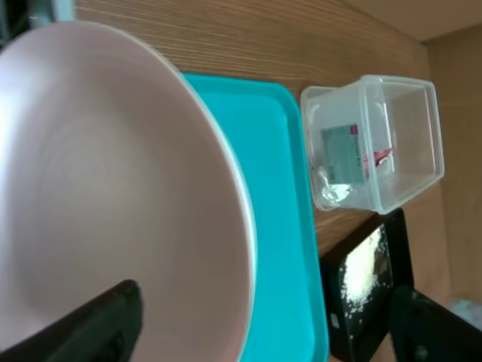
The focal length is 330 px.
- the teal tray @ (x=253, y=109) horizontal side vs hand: Left.
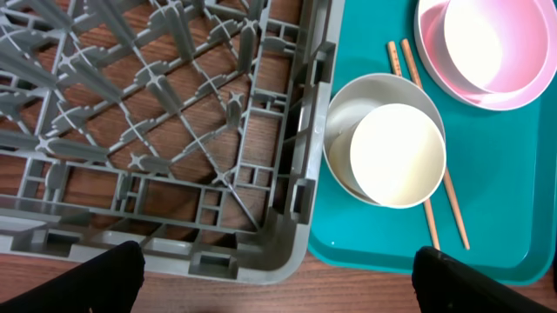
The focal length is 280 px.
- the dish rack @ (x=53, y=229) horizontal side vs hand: Left.
